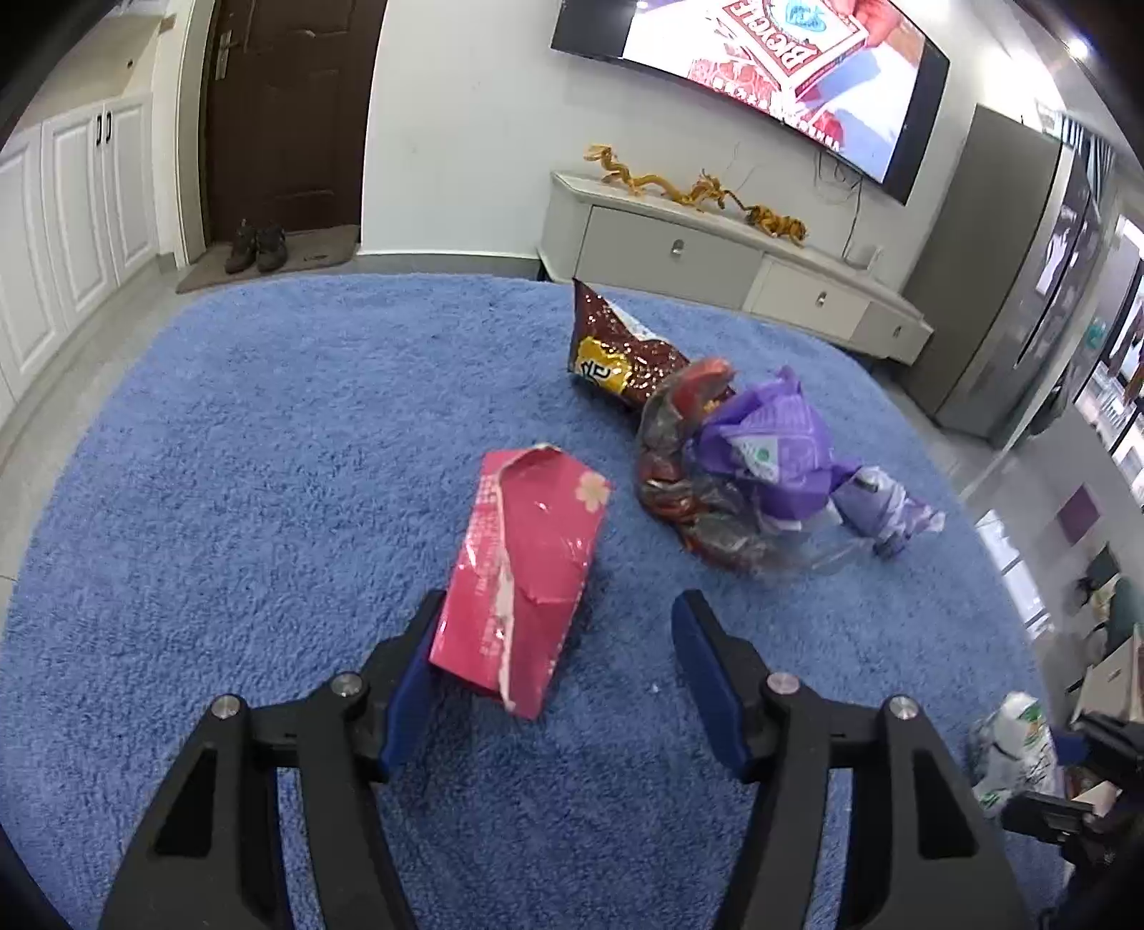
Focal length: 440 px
Question: In terms of depth, which comes first from the camera: the torn pink box or the dark red snack bag?
(1) the torn pink box (2) the dark red snack bag
Answer: 1

Question: Hey, how wide's the torn pink box?
(1) 15.1 cm (2) 1.6 cm (3) 3.3 cm (4) 7.1 cm
Answer: 3

Question: How far apart, point to point, are the dark red snack bag at (622, 351) and the torn pink box at (521, 572)?
(1) 11.5 cm (2) 83.1 cm (3) 42.9 cm (4) 22.2 cm
Answer: 1

